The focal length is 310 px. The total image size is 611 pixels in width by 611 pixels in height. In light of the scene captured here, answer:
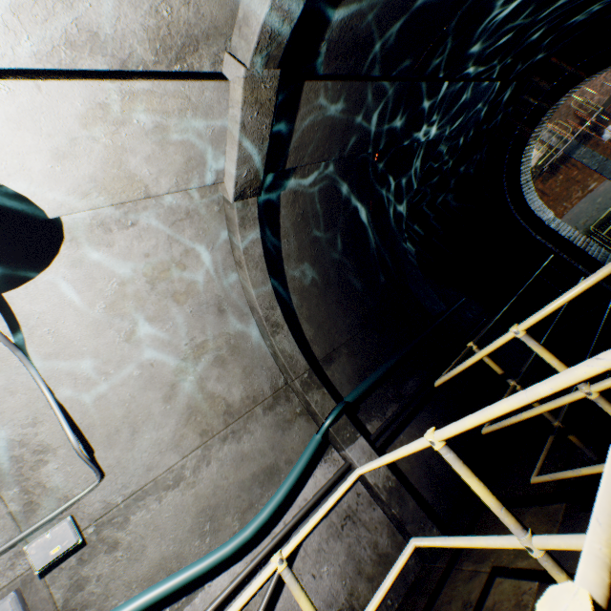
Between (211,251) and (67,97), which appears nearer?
(67,97)

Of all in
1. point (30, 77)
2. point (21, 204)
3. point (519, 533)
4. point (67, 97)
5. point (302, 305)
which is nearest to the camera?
point (519, 533)

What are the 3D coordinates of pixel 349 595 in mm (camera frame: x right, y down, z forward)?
(403, 2630, 2773)

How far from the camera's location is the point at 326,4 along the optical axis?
2.21 metres

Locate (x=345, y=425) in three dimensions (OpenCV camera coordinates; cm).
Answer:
(45, 135, 345)

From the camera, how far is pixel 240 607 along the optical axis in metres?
1.53

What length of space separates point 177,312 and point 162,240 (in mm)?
734

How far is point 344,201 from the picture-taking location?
14.2 ft

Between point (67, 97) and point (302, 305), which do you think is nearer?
point (67, 97)

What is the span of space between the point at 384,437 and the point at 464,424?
262cm

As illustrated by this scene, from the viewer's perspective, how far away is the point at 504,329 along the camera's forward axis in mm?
6078

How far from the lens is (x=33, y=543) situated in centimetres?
225

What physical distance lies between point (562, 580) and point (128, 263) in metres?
3.29

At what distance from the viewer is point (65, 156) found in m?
1.87

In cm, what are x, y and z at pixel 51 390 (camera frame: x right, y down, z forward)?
(-210, 71, 252)

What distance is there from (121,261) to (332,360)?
2.67 meters

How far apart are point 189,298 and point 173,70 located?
1900 mm

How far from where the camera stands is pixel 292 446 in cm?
336

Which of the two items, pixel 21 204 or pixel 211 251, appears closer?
pixel 21 204

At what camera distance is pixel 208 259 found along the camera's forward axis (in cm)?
320

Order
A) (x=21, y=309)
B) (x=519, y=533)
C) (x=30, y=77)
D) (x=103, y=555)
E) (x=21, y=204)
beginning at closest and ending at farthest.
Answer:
(x=519, y=533) → (x=30, y=77) → (x=21, y=204) → (x=21, y=309) → (x=103, y=555)

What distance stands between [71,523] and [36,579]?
1.31 ft

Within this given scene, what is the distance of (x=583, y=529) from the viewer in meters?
2.06
